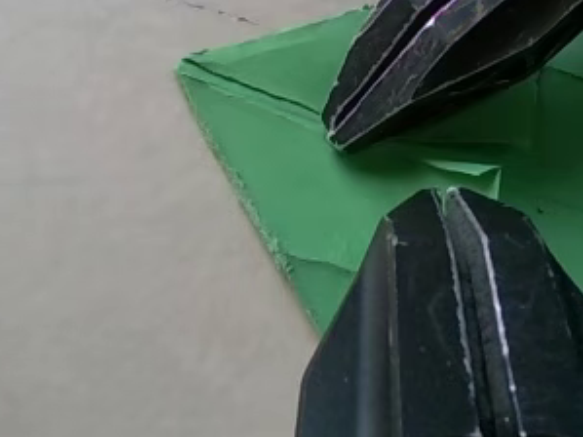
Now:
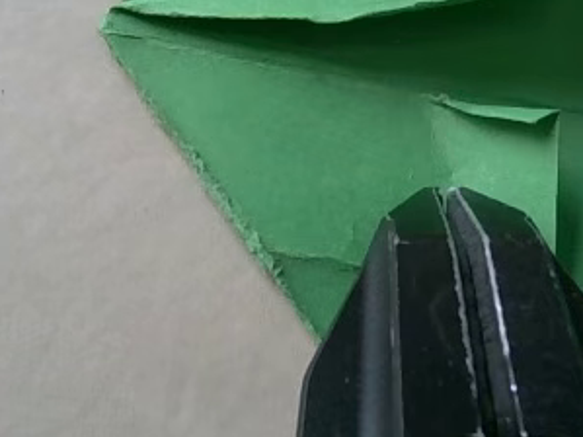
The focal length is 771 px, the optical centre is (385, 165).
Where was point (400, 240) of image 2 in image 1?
on the gripper
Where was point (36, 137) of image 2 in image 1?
[117, 143]
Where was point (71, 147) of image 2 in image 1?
[143, 155]
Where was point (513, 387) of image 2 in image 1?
on the gripper
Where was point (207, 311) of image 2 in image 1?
[233, 293]
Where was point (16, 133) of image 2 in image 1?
[102, 138]
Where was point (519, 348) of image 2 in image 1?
on the gripper
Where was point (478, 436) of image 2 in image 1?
on the gripper
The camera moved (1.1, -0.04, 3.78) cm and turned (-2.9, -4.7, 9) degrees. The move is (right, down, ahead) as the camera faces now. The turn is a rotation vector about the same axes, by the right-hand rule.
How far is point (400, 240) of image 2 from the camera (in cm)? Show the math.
Match in image 1: it moves with the camera, so can't triangulate
Estimated depth ≈ 8.0 cm
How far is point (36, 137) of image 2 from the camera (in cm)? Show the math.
Match in image 1: (117, 143)
Lens distortion: small
Without the rotation = (117, 143) rotated by (2.9, 4.7, -9) degrees = (182, 141)
Parallax in x = 182 − 36 = 146 px
Pixels from centre = 182 − 385 = -203 px
Depth = (focal length × move right − pixels from centre × move ahead) ÷ parallax = (771 × 1.1 − (-203) × 3.78) ÷ 146 = (848.1 − (-767.34)) ÷ 146 = 1615.44 ÷ 146 = 11.1 cm
